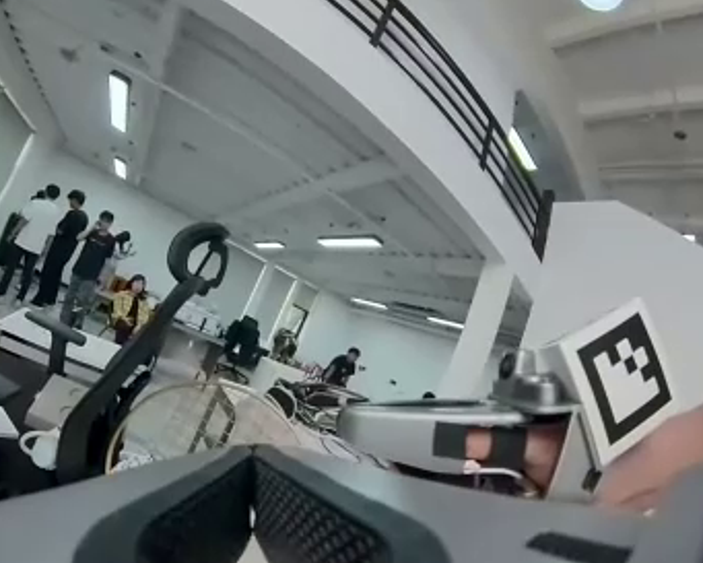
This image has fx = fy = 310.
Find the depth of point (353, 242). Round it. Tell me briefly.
About 4.0 metres from the camera.
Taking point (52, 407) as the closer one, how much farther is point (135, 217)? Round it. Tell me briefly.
About 3.7 metres further away.
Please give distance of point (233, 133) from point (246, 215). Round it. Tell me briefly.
~1.7 metres
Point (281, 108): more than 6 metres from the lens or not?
no
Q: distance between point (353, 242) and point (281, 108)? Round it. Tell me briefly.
My estimate is 1.9 metres.
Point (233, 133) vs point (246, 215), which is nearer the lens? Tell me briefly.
I'd say point (233, 133).
